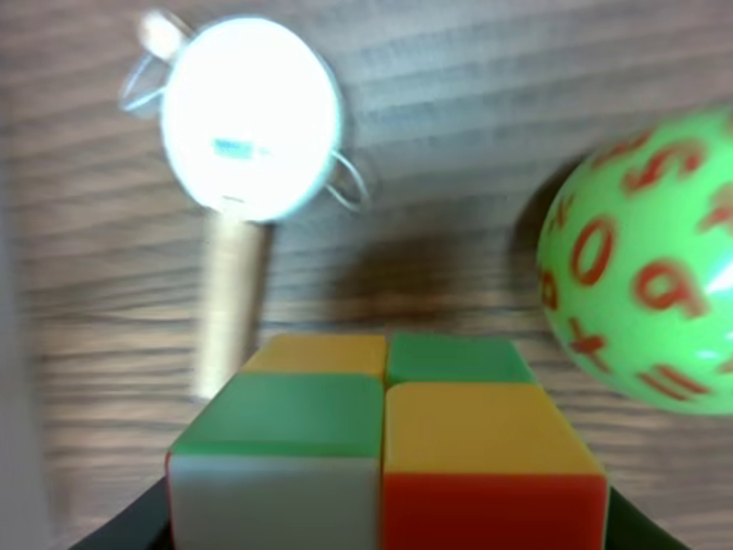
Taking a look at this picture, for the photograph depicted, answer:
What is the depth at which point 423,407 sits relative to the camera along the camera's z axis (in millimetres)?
74

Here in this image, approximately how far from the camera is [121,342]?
6.13 inches

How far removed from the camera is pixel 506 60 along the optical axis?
134 mm

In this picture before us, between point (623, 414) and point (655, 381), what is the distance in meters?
0.071

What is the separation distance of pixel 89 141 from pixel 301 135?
6.8 cm

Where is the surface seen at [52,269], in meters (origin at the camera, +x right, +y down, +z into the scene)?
(-0.096, -0.002, 0.153)

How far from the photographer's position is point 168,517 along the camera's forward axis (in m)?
0.061

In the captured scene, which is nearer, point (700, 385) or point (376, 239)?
point (700, 385)

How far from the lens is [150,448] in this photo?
162mm

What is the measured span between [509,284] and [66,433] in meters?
0.149

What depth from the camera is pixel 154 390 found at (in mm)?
158

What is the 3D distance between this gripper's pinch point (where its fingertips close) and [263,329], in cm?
6.9

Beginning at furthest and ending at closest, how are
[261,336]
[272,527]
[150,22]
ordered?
[261,336], [150,22], [272,527]

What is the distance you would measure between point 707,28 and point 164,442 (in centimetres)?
20.1

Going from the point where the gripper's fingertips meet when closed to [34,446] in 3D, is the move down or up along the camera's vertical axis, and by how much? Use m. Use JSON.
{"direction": "down", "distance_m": 0.020}

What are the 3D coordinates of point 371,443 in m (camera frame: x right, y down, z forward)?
(0.001, 0.021, 0.063)

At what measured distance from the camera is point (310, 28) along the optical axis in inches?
5.34

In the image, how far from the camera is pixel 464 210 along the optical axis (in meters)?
0.142

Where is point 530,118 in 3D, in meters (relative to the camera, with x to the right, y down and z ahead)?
(0.046, -0.044, 0.136)

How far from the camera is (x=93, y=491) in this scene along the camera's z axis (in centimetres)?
16.6

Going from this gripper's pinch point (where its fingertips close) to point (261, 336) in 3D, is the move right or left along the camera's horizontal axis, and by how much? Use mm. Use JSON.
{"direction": "left", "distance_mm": 34}

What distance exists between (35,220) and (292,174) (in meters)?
0.085

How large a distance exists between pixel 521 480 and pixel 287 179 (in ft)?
0.304

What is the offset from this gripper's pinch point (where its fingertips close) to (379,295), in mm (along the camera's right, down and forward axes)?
(1, -28, 53)

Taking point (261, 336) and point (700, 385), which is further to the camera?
point (261, 336)

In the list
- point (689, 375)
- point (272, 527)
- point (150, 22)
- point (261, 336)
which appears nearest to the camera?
point (272, 527)
